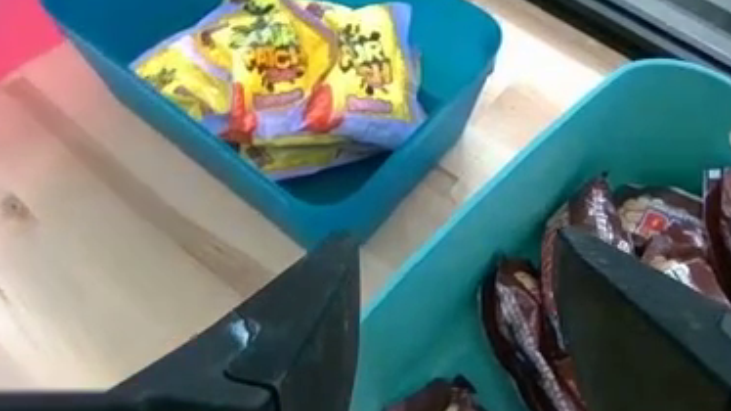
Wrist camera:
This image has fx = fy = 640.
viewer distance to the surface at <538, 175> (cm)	24
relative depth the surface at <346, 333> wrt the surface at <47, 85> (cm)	-26
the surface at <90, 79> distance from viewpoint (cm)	35
